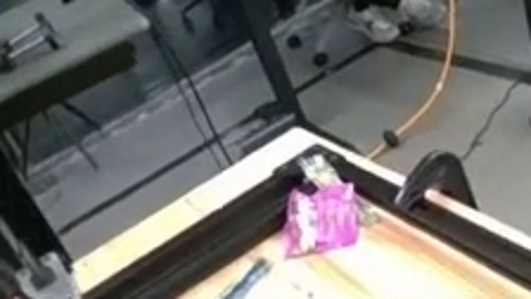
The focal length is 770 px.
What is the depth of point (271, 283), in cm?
70.6
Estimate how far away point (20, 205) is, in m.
1.651
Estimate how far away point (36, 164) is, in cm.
352.0
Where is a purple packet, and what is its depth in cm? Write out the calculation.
Pixel: (321, 228)
Edge pixels: (288, 225), (356, 213)
Size in pixels = √((356 - 288)² + (225 - 213)²) = 69 px
Real size ≈ 6.7 cm
Depth = focal length × real size / size in pixels = 770 × 6.7 / 69 = 74.8 cm
